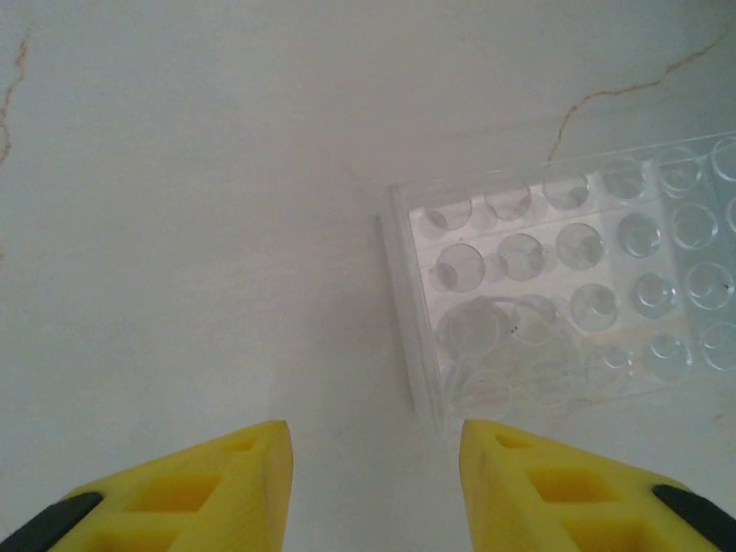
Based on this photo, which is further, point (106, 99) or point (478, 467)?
point (106, 99)

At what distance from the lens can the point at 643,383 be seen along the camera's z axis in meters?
0.166

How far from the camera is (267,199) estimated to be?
16.6 centimetres

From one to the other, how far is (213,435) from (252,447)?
3.52 inches

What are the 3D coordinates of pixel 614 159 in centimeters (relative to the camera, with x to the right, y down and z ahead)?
(9.6, -4.5, 17.4)

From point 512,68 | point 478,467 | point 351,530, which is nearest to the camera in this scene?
point 478,467

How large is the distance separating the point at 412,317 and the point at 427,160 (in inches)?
2.34

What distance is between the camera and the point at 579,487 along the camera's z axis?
0.232 ft

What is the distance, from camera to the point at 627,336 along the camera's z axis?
0.167 m

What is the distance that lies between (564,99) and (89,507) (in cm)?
19.1

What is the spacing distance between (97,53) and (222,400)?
0.138m

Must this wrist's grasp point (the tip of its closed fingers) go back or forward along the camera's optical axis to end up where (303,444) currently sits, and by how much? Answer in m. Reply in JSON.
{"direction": "forward", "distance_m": 0.064}

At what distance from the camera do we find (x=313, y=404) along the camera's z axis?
0.159 metres

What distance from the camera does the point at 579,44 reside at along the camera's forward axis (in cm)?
17.8

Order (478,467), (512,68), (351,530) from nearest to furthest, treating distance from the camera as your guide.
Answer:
(478,467) → (351,530) → (512,68)

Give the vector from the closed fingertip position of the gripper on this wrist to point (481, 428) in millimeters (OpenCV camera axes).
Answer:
(20, -6, -9)

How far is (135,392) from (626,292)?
0.597ft

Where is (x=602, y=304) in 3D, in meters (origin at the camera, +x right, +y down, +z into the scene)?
(0.087, 0.011, 0.168)

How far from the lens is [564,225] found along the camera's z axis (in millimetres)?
170

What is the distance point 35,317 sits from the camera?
15.8 cm

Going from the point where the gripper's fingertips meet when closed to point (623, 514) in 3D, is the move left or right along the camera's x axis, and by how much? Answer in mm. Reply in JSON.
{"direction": "right", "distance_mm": 31}

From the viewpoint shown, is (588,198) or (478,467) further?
(588,198)

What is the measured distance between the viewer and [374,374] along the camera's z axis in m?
0.161

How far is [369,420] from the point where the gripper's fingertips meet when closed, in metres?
0.068

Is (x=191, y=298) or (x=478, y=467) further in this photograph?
(x=191, y=298)

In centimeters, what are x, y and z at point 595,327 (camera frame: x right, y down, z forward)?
(8.4, 1.9, 16.7)

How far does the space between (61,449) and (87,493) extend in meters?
0.114
